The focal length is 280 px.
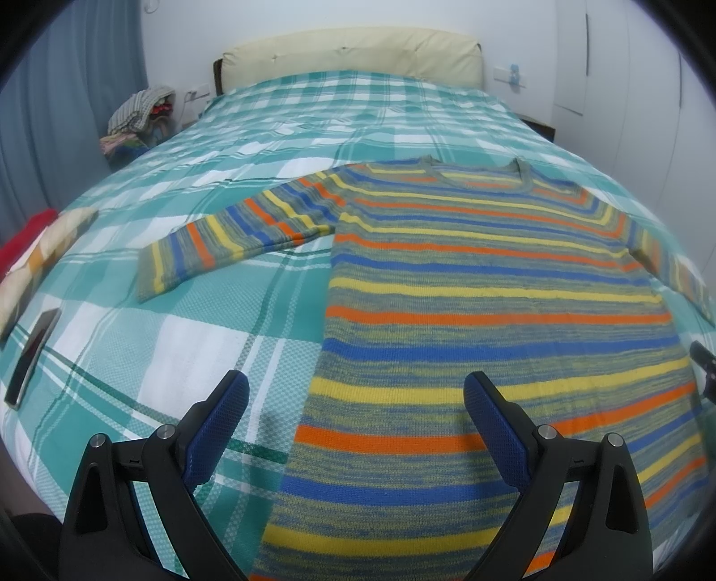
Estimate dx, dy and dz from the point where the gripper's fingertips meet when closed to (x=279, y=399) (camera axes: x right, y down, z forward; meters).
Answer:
(-0.041, 0.021, 0.007)

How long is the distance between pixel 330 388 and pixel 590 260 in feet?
0.922

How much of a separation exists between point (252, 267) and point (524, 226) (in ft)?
0.901

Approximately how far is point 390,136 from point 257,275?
445mm

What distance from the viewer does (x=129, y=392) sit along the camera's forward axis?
0.439 feet

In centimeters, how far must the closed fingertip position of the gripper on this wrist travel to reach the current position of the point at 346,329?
3.8

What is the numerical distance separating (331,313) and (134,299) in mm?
193

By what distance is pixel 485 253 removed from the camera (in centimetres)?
21.7

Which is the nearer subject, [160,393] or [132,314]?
[160,393]

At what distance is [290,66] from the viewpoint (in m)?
1.131

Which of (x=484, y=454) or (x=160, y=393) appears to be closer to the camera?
(x=484, y=454)

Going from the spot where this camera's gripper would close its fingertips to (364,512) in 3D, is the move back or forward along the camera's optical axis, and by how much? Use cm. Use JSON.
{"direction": "back", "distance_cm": 3.7}

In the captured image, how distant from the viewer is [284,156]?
0.433 meters

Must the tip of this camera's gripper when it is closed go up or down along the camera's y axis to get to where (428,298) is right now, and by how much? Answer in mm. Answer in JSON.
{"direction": "up", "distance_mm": 34}

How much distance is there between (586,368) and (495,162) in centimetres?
38.2

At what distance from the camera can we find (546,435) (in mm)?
59

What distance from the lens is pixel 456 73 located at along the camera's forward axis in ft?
3.611

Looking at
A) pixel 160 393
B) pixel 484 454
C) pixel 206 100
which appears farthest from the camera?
pixel 206 100

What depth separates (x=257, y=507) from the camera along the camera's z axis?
9.6 centimetres

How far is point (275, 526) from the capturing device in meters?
0.085

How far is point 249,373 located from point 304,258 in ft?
0.366

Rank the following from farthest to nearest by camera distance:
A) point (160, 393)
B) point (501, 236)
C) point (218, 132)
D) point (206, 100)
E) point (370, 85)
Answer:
1. point (206, 100)
2. point (370, 85)
3. point (218, 132)
4. point (501, 236)
5. point (160, 393)

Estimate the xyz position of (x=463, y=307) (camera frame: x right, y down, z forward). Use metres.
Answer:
(0.072, 0.007, 0.174)

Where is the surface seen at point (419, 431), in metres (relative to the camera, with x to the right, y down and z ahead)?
(0.031, 0.065, 0.120)

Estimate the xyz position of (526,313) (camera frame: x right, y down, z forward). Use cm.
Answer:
(12.0, 1.1, 16.7)

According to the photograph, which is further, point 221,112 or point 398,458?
point 221,112

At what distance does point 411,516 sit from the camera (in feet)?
0.297
